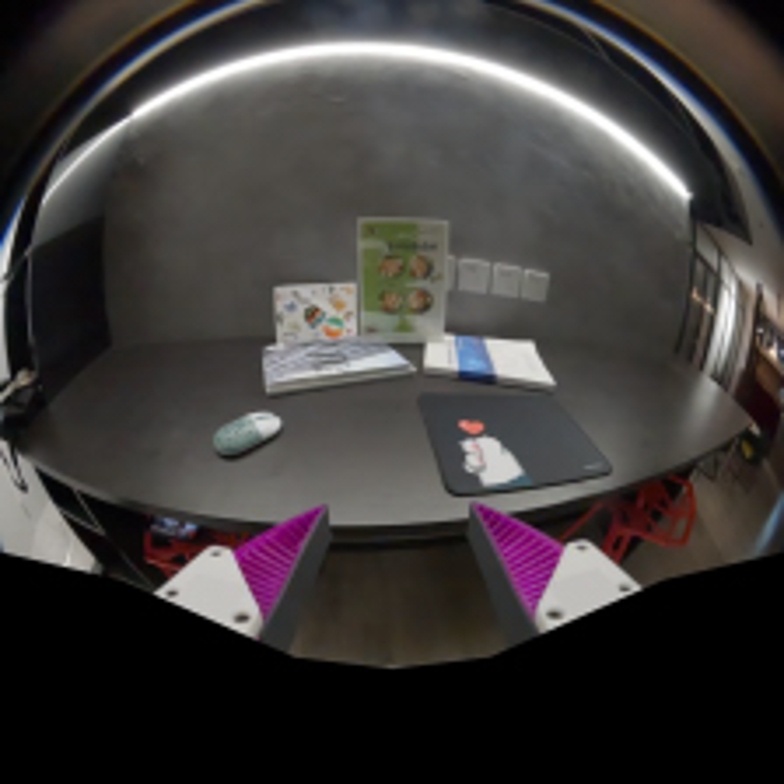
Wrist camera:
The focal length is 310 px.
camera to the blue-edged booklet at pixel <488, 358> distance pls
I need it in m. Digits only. 0.683
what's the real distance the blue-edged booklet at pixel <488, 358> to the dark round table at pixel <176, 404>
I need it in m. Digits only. 0.668
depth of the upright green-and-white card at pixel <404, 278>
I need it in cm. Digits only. 69.6
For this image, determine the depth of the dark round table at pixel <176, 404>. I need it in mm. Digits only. 468
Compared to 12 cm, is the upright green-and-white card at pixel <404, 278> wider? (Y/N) Y
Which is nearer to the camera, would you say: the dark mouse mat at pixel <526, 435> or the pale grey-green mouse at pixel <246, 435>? pale grey-green mouse
